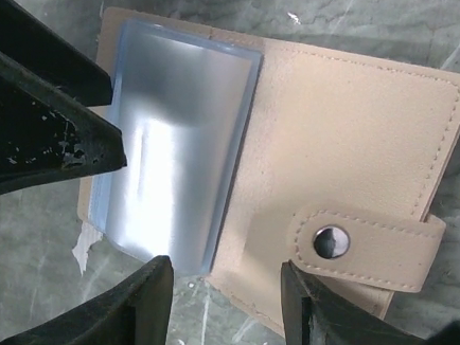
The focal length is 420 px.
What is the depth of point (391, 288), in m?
0.133
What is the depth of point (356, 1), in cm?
14.4
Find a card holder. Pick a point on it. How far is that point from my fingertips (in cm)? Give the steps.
Where the fingertips would meet: at (233, 263), depth ≈ 14.9 cm
Card holder: at (351, 137), depth ≈ 13.6 cm
Ahead = object depth - fingertip depth = 13.6 - 14.9 = -1.3 cm
Right of the fingertips ≈ 3.9 cm
Down from the fingertips ≈ -4.3 cm
Distance = √(ahead² + right² + down²) = √((-1.3)² + 3.9² + (-4.3)²) = 5.9 cm
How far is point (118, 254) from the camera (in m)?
0.216
